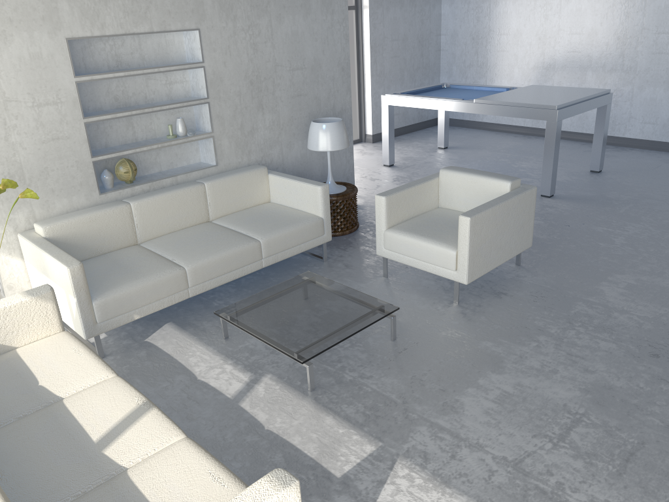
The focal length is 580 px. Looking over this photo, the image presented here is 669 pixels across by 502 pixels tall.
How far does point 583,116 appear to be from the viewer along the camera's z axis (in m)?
7.38

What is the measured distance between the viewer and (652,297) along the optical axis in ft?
11.8

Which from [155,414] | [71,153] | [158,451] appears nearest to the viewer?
[158,451]

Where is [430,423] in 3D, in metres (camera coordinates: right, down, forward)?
(0.44, 0.78, 2.63)

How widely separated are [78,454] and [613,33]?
718cm

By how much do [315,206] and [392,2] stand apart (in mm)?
4610

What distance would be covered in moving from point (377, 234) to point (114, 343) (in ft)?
5.93

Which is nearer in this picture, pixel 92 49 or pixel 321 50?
pixel 92 49

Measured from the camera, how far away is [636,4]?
6.58m

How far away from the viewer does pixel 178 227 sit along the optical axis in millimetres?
4075

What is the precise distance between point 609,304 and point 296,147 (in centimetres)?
274

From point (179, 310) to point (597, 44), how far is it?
6031mm

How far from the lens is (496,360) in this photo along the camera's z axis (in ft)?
10.0

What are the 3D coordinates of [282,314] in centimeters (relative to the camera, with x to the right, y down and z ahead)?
(-29, 36, 325)

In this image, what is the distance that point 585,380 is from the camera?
2.86 m

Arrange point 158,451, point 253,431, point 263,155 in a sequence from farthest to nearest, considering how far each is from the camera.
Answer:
point 263,155 > point 253,431 > point 158,451

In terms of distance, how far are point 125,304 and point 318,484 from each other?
1.58 meters

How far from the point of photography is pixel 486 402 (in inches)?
108

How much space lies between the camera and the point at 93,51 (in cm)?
382

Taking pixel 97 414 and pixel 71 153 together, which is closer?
pixel 97 414

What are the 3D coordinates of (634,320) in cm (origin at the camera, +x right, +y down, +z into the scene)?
(174, 40, 336)

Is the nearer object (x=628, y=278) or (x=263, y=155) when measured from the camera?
(x=628, y=278)

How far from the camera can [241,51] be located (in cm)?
435
